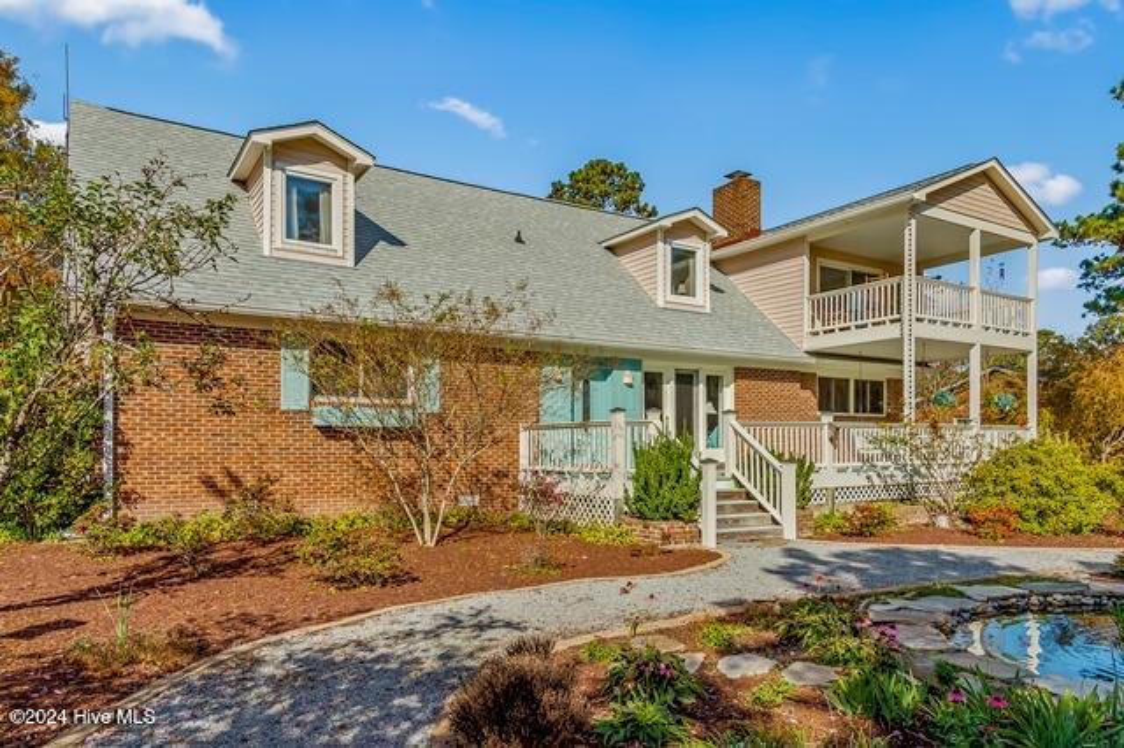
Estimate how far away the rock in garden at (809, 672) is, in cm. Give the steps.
Edge pixels: (781, 673), (838, 676)
True size: about 35.9 cm
Size in pixels = sqrt((838 - 781)^2 + (676 - 673)^2) = 57 px
Focal length: about 730 px
Distance from the camera = focal length * true size / size in pixels = 730 * 35.9 / 57 = 459.8 cm
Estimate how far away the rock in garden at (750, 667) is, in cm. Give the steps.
Edge pixels: (717, 669), (776, 661)
True size: about 39.4 cm
Size in pixels = sqrt((776 - 717)^2 + (669 - 661)^2) = 60 px
Distance from the camera = focal length * true size / size in pixels = 730 * 39.4 / 60 = 479.4 cm
